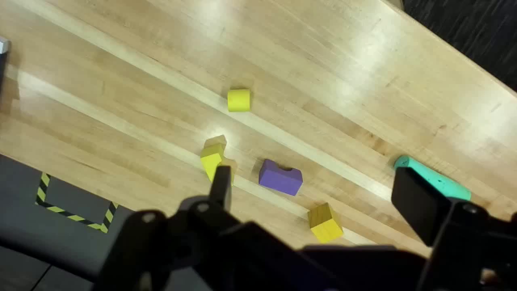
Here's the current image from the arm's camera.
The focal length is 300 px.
<question>Can I get the width of the short yellow cylinder seen at 238,100 (cm)?</question>
<answer>3.7</answer>
<question>Estimate the distance from the camera to the short yellow cylinder seen at 238,100. Use cm.</question>
<answer>48.0</answer>
<question>Looking at this photo, what's the depth of the arch-shaped block seen at 281,178 (cm)?</question>
<answer>54.9</answer>
